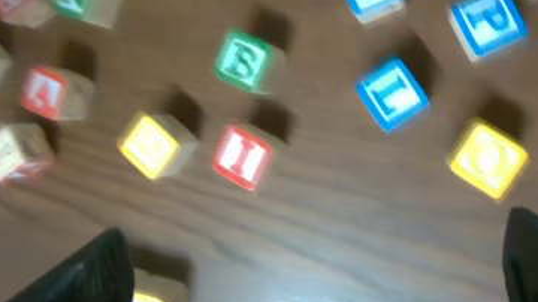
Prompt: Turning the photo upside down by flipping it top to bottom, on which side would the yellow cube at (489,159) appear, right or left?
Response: Right

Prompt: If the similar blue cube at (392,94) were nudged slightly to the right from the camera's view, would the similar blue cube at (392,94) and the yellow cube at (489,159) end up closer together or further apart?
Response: Closer together

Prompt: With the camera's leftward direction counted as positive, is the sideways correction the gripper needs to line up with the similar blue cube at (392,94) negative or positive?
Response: Negative

